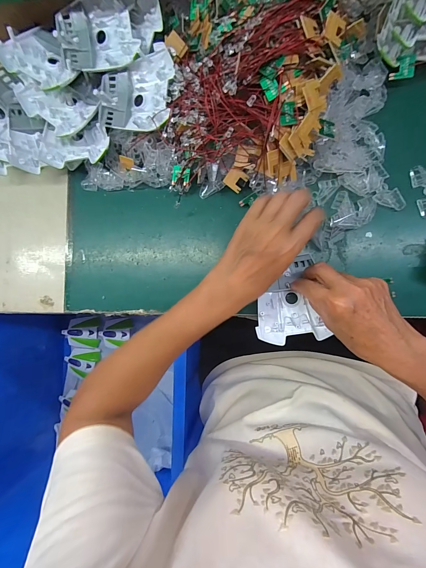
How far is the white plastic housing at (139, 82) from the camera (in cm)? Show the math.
Opposite edges: (155, 43), (155, 130)
Physical size ≈ 11.5 cm
Apparent size = 130 − 43 = 87 px
Focal length ≈ 270 px
Depth = focal length × physical size ÷ apparent size = 270 × 11.5 ÷ 87 = 35.7 cm
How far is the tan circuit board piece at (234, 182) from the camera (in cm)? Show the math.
Opposite edges: (243, 171), (230, 189)
Physical size ≈ 2.8 cm
Apparent size = √((243 − 230)² + (189 − 171)²) = 22 px
Depth = focal length × physical size ÷ apparent size = 270 × 2.8 ÷ 22 = 34.4 cm
